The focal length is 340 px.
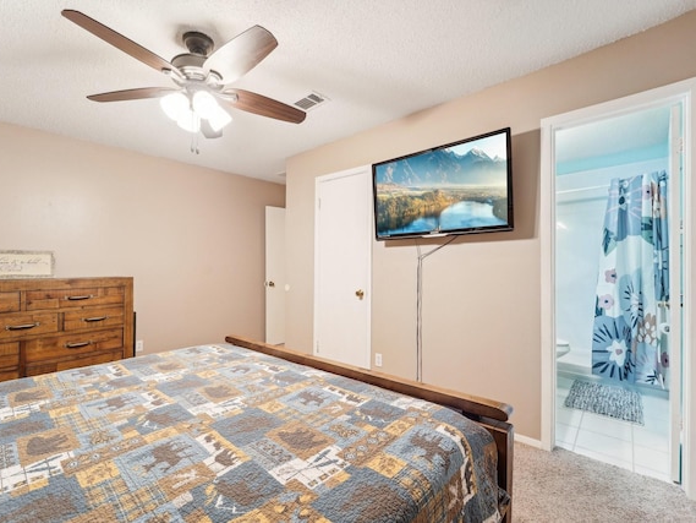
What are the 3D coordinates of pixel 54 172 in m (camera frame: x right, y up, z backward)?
(-2.81, 0.85, -3.15)

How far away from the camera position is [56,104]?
258cm

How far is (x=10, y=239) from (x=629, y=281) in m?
5.69

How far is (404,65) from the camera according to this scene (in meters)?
2.18

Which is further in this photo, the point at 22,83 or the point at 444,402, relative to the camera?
the point at 22,83

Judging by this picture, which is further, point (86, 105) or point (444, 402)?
point (86, 105)

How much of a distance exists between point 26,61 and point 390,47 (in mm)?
2226

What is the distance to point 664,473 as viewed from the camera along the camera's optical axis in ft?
6.57

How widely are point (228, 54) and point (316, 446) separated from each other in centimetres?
164

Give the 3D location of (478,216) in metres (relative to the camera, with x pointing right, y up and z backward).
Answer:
(0.90, 0.31, -2.40)

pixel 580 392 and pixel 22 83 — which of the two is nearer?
pixel 22 83

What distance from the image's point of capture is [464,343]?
2586 millimetres

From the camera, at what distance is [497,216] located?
232 cm

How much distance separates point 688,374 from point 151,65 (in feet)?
9.95

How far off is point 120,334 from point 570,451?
11.9 feet

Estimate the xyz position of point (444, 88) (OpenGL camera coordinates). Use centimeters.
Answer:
(69, 124, -249)

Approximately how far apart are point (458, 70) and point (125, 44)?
1885 mm

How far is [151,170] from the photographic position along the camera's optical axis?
3.79 meters

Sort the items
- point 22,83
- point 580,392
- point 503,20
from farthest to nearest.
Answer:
point 580,392
point 22,83
point 503,20

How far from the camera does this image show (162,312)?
3.87 m

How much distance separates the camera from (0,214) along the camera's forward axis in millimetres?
2862

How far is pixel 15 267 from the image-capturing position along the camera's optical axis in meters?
2.89

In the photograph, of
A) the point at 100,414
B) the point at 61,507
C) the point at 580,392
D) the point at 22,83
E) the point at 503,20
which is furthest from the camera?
the point at 580,392
